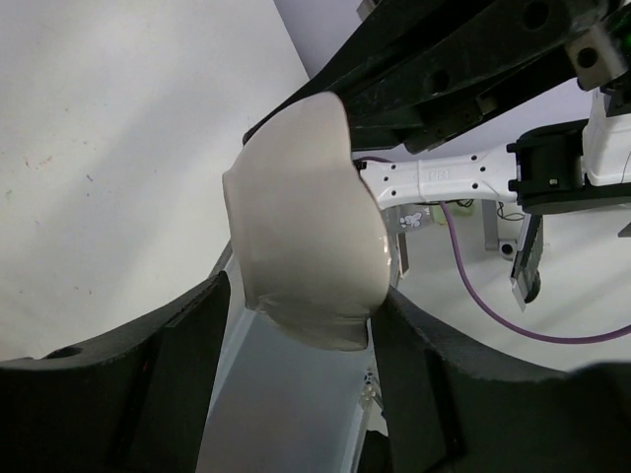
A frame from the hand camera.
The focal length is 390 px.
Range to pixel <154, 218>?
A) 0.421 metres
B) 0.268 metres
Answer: A
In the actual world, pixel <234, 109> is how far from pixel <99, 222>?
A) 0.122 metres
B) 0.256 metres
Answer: B
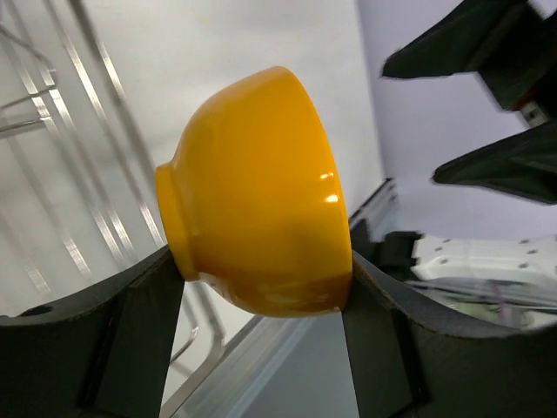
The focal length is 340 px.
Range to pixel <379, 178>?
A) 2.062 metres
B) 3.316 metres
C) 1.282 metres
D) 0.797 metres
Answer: D
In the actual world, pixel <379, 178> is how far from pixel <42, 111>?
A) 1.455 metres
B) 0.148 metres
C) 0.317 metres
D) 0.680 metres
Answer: D
